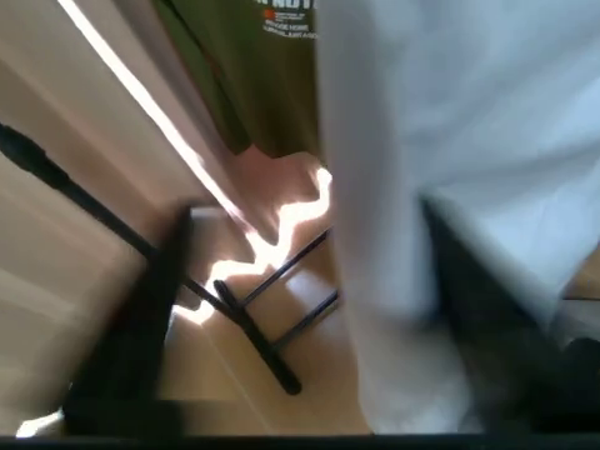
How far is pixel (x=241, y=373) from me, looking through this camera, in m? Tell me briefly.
1.159 m, roughly.

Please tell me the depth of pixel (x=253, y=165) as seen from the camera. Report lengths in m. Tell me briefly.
I'd estimate 1.030 m.

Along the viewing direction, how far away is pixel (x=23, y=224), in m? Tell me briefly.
It's 0.743 m away.

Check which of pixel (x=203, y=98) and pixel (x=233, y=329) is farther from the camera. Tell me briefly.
Pixel (x=233, y=329) is the farther one.

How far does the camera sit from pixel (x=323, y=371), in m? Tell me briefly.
Estimated at 1.111 m.

